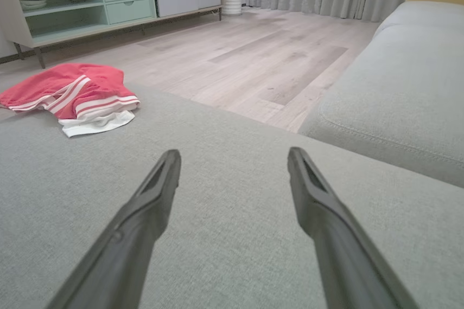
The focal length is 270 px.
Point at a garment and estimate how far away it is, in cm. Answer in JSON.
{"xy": [76, 90], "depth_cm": 41.3}
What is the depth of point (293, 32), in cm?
260.4
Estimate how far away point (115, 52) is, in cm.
200.1
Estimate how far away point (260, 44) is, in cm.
221.8
